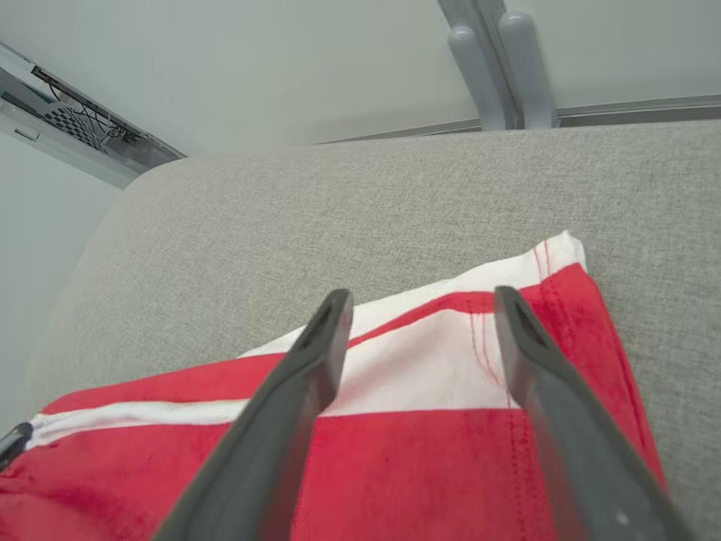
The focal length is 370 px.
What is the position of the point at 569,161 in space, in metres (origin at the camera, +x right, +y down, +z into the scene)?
(0.099, -0.052, 0.164)

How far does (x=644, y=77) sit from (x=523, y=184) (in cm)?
36.8

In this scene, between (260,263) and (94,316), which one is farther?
(94,316)

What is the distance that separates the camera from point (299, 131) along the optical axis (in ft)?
2.632

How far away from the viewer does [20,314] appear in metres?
0.877

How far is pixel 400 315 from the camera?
179 millimetres

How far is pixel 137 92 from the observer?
0.892 metres

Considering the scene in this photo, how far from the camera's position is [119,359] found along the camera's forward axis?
0.310 metres

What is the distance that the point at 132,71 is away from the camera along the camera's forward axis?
821 mm

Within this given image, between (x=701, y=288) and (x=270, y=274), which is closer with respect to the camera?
(x=701, y=288)

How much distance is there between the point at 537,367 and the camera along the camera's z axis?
7.5 centimetres

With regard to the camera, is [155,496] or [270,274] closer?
[155,496]

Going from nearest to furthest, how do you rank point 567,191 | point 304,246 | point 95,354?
point 567,191 < point 304,246 < point 95,354

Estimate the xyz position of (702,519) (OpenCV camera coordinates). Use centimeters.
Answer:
(10.2, 7.5, 9.5)

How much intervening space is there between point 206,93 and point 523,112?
635mm

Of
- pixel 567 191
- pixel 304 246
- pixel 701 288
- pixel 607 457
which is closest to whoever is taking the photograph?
pixel 607 457

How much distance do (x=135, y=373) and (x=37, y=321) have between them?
830mm

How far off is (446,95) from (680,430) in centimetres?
54.4

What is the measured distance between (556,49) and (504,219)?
0.357 metres

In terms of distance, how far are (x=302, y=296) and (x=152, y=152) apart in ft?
3.948

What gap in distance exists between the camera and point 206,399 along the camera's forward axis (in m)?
0.212

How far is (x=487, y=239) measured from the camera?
0.589ft

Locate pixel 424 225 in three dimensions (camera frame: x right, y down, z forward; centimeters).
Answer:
(3.6, -2.5, 20.5)
